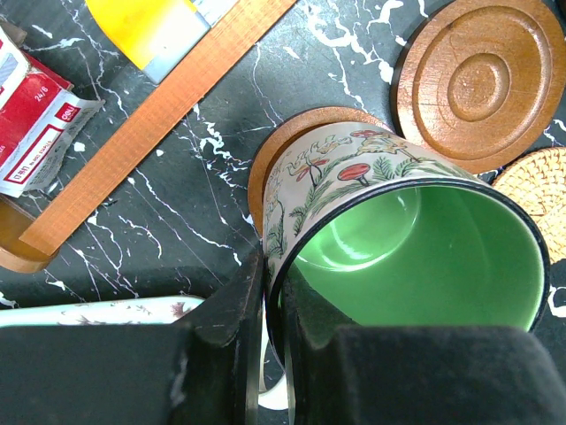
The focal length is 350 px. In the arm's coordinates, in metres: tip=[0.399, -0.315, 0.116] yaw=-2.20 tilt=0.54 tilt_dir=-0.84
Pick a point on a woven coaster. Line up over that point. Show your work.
Woven coaster: at (533, 181)
Spot straight below the gripper: (259, 201)
Error right in the picture ~ 0.196 m
Error up in the picture ~ 0.008 m
Picture right, in the arm's axes = (cos(yaw), sin(yaw)) = (cos(-2.20), sin(-2.20)) = (-0.589, -0.808)
Picture up, in the arm's axes = (-sin(yaw), cos(yaw)) = (0.808, -0.589)
Move = error right * picture right + error up * picture up = 0.196 * (-0.589, -0.808) + 0.008 * (0.808, -0.589) = (-0.109, -0.163) m
Target = tip + move = (0.399, -0.315) + (-0.109, -0.163) = (0.290, -0.478) m
Distance to move = sqrt((-0.109)**2 + (-0.163)**2) = 0.196 m
Lined up to begin with (within 0.02 m)? 0.196 >= 0.02, so no
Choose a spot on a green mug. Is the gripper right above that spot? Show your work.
Green mug: at (401, 238)
Spot straight below the gripper: (259, 201)
Error right in the picture ~ 0.082 m
Error up in the picture ~ -0.014 m
Picture right, in the arm's axes = (cos(yaw), sin(yaw)) = (cos(-2.20), sin(-2.20)) = (-0.589, -0.808)
Picture up, in the arm's axes = (-sin(yaw), cos(yaw)) = (0.808, -0.589)
Move = error right * picture right + error up * picture up = 0.082 * (-0.589, -0.808) + (-0.014) * (0.808, -0.589) = (-0.060, -0.058) m
Target = tip + move = (0.399, -0.315) + (-0.060, -0.058) = (0.339, -0.373) m
Distance to move = sqrt((-0.060)**2 + (-0.058)**2) = 0.083 m
Lined up (within 0.02 m)? 0.083 >= 0.02, so no
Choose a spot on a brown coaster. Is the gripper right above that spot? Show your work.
Brown coaster: at (482, 80)
Spot straight below the gripper: (259, 201)
Error right in the picture ~ 0.142 m
Error up in the picture ~ 0.075 m
Picture right, in the arm's axes = (cos(yaw), sin(yaw)) = (cos(-2.20), sin(-2.20)) = (-0.589, -0.808)
Picture up, in the arm's axes = (-sin(yaw), cos(yaw)) = (0.808, -0.589)
Move = error right * picture right + error up * picture up = 0.142 * (-0.589, -0.808) + 0.075 * (0.808, -0.589) = (-0.023, -0.159) m
Target = tip + move = (0.399, -0.315) + (-0.023, -0.159) = (0.376, -0.474) m
Distance to move = sqrt((-0.023)**2 + (-0.159)**2) = 0.161 m
Lined up (within 0.02 m)? 0.161 >= 0.02, so no
